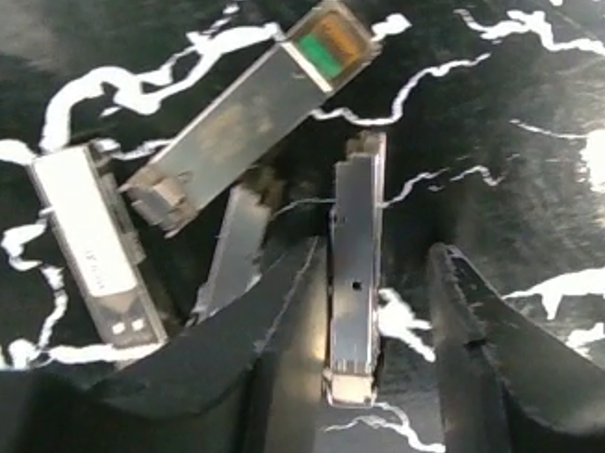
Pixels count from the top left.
The scene depth at the spot at pixel [195, 91] is 14.7 centimetres.
A straight line from the spot at pixel [470, 286] to the spot at pixel [195, 91] would be 6.8 centimetres long.
The scene depth at the spot at pixel [102, 446] is 4.7 centimetres.
The depth of the spot at pixel [60, 145] is 15.8 centimetres.
The spot at pixel [470, 286] is at a depth of 11.8 centimetres.
Seen from the camera, the spot at pixel [127, 231] lies at a depth of 15.7 centimetres.
The camera's distance to the spot at pixel [180, 23] comes out to 14.1 centimetres.
The camera is separated from the spot at pixel [58, 216] by 15.7 centimetres.
